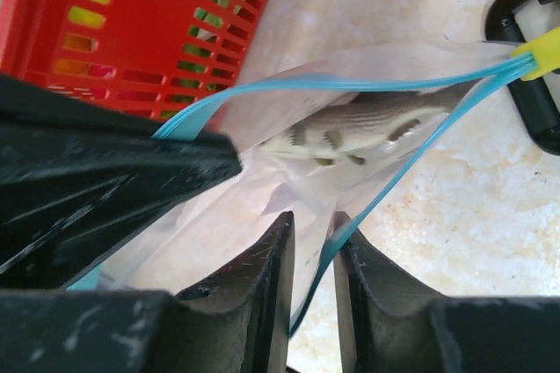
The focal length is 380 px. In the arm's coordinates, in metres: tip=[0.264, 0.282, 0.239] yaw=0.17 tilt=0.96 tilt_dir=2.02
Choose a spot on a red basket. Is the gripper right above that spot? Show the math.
Red basket: pixel (130, 40)
Spot straight below the gripper: (403, 195)
Error right in the picture ≈ -0.158 m
Error up in the picture ≈ 0.108 m
Picture right, in the arm's axes = (cos(yaw), sin(yaw)) = (cos(0.17), sin(0.17)) = (0.986, 0.169)
Picture up, in the arm's axes = (-sin(yaw), cos(yaw)) = (-0.169, 0.986)
Move = error right · picture right + error up · picture up = -0.158 · (0.986, 0.169) + 0.108 · (-0.169, 0.986) = (-0.174, 0.080) m
Goal = tip + move = (0.264, 0.282) + (-0.174, 0.080) = (0.090, 0.362) m
Distance to move = √((-0.174)² + 0.080²) = 0.192 m
Lined up (within 0.02 m)? 0.192 ≥ 0.02, so no
